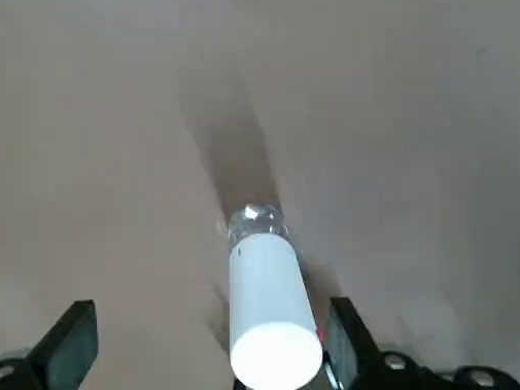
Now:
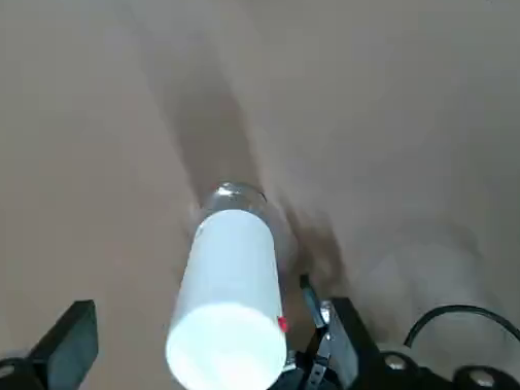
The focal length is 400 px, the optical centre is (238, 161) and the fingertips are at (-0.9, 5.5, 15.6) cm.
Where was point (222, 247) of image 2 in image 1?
[263, 270]
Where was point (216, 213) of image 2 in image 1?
[250, 236]
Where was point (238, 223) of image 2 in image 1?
[271, 247]
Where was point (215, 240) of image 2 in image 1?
[255, 263]
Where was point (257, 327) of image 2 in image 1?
[301, 339]
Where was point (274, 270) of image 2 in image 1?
[303, 287]
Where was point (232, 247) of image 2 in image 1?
[271, 270]
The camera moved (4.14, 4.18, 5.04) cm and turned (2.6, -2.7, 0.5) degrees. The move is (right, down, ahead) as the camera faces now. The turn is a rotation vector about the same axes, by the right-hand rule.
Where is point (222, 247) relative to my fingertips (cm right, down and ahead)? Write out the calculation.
Match in image 1: (263, 270)
Lens distortion: small
With the camera's turn undone = (263, 270) rotated by (-2.6, 2.7, -0.5) degrees = (284, 290)
Parallax in x = 284 - 222 = 62 px
Pixels from centre = 284 - 238 = 46 px
Depth = (focal length * move right - pixels from centre * move ahead) / parallax = (400 * 4.14 - 46 * 5.04) / 62 = (1656 - 231.84) / 62 = 1424.16 / 62 = 23.0 cm
Right of the camera = (x - centre x) * depth / focal length = (222 - 238) * 23.0 / 400 = -0.9 cm
Down from the camera = (y - centre y) * depth / focal length = (247 - 161) * 23.0 / 400 = 4.9 cm
Offset = (right, down, depth) - fingertips = (-0.9, 4.9, 23.0) - (-0.9, 5.5, 15.6) = (0.0, -0.6, 7.4) cm
If I closed now, would that point be between the fingertips? no
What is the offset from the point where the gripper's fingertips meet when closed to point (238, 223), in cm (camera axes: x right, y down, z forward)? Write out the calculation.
Match in image 1: (271, 247)
Lens distortion: small
With the camera's turn undone = (271, 247) rotated by (-2.6, 2.7, -0.5) degrees = (291, 266)
Parallax in x = 291 - 238 = 53 px
Pixels from centre = 291 - 238 = 53 px
Depth = (focal length * move right - pixels from centre * move ahead) / parallax = (400 * 4.14 - 53 * 5.04) / 53 = (1656 - 267.12) / 53 = 1388.88 / 53 = 26.2 cm
Right of the camera = (x - centre x) * depth / focal length = (238 - 238) * 26.2 / 400 = 0.0 cm
Down from the camera = (y - centre y) * depth / focal length = (223 - 161) * 26.2 / 400 = 4.1 cm
Offset = (right, down, depth) - fingertips = (0.0, 4.1, 26.2) - (-0.9, 5.5, 15.6) = (0.9, -1.4, 10.6) cm
If I closed now, would that point be between the fingertips? no
